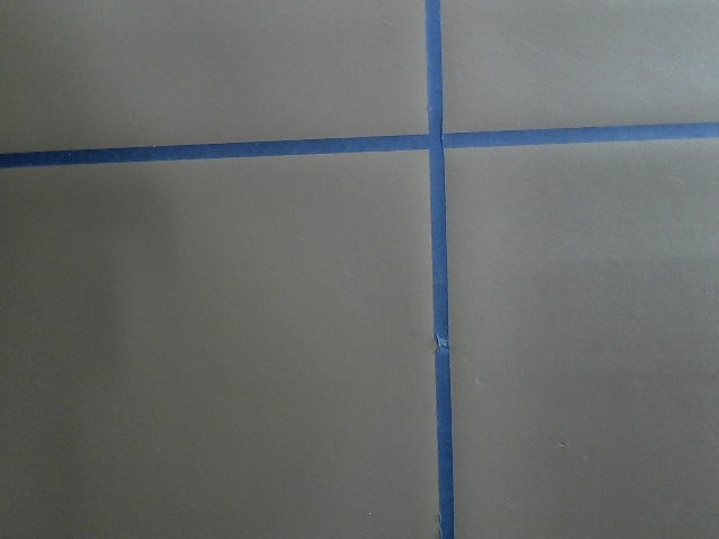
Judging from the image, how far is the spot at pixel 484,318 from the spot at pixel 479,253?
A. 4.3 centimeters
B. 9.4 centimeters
A
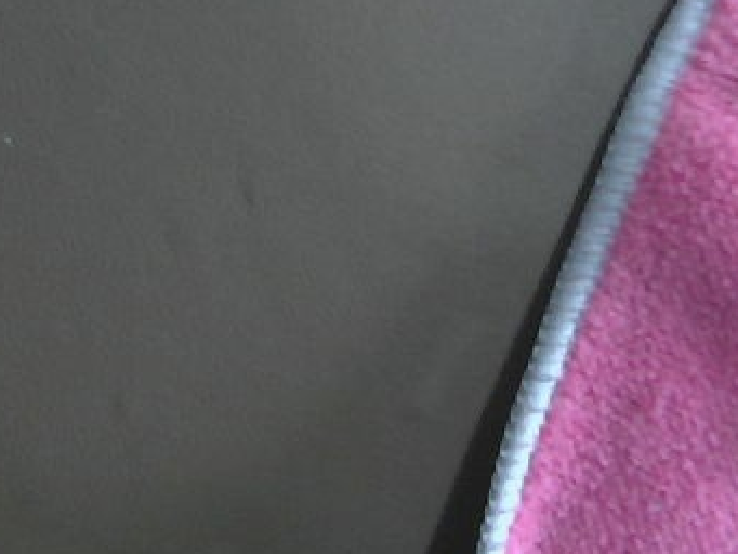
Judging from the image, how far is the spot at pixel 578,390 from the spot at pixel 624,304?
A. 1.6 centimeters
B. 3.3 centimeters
A
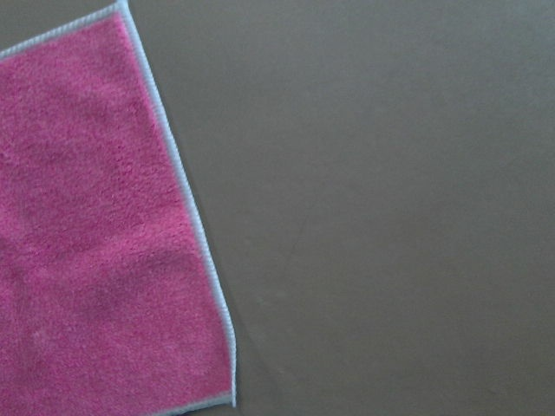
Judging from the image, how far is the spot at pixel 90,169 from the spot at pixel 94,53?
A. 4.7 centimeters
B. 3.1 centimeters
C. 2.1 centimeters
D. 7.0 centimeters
D
